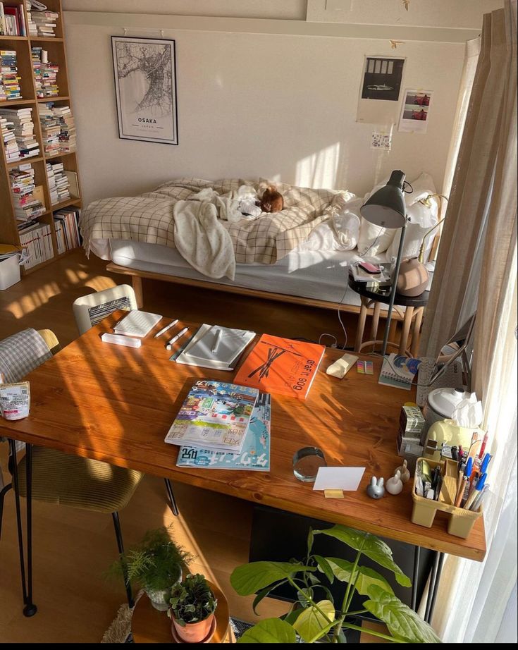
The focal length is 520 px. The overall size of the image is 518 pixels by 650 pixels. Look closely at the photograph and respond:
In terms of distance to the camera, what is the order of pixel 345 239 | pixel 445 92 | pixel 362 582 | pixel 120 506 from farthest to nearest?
pixel 445 92 → pixel 345 239 → pixel 120 506 → pixel 362 582

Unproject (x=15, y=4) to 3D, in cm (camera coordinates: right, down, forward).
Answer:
(-186, -244, 399)

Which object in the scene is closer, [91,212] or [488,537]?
[488,537]

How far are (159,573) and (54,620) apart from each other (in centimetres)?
60

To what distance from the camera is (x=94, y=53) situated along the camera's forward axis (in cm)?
468

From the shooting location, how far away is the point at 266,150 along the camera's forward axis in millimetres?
4598

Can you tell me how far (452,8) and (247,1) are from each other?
1.58 m

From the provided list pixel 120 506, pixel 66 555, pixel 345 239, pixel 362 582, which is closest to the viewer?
pixel 362 582

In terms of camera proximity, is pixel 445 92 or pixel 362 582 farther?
pixel 445 92

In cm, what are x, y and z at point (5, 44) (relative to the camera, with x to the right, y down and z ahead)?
(-197, -218, 406)

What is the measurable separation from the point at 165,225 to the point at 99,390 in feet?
6.75

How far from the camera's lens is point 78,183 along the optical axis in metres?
4.98

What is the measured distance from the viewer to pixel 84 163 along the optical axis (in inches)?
201

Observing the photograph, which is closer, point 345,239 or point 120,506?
point 120,506

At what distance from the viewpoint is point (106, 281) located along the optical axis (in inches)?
165

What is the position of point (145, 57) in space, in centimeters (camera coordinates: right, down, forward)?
(-99, -234, 457)

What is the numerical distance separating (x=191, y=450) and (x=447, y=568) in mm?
759

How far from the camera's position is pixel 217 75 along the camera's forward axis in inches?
177

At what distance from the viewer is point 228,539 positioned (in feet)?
6.74

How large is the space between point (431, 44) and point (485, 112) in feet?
8.96

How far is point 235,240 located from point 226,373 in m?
1.84

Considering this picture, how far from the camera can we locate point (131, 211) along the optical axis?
11.9 ft

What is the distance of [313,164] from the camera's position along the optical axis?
452cm
